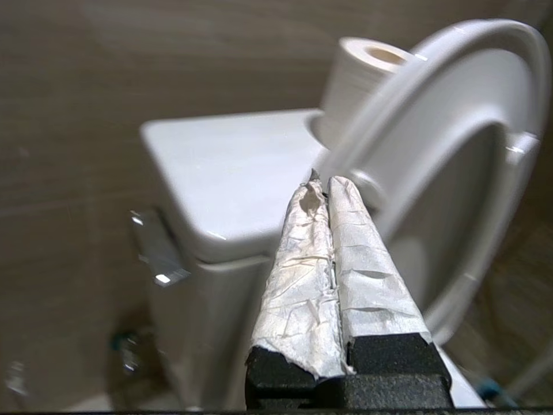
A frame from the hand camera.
From the camera, how far is the surface at x=324, y=43?
Answer:
52.4 centimetres
The tank at x=231, y=173 — depth?
Answer:
33.8 centimetres
what's the real distance the surface at x=487, y=223 to the tank at x=231, y=173
Answer:
31.1 centimetres
